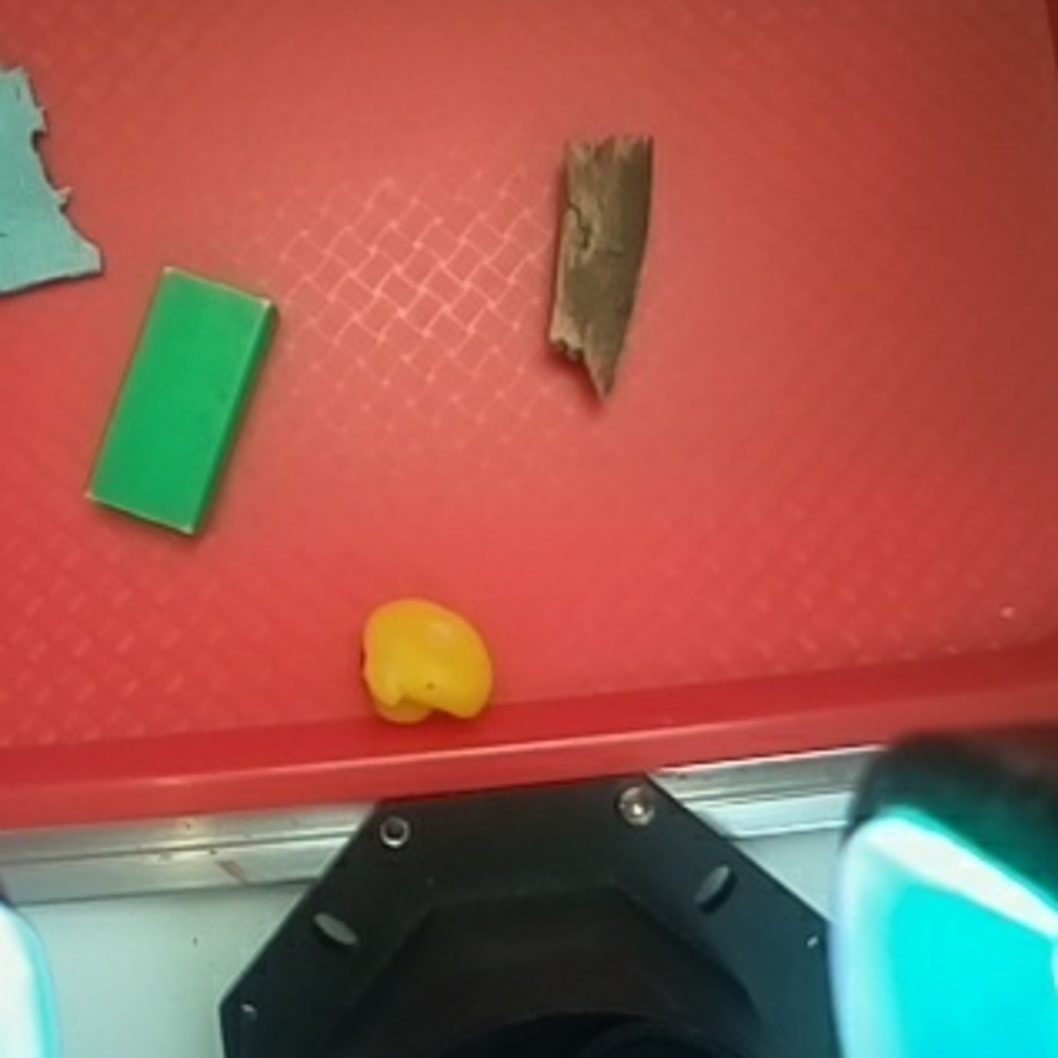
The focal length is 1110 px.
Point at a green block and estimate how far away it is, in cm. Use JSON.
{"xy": [178, 402], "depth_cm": 26.9}
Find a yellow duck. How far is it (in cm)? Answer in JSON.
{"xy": [428, 659], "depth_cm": 26.0}
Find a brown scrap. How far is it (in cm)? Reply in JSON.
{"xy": [599, 258], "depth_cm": 27.3}
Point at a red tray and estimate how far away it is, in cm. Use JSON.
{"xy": [879, 665], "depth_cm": 27.7}
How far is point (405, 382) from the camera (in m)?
0.279
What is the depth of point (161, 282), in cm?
26.9
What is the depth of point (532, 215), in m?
0.282
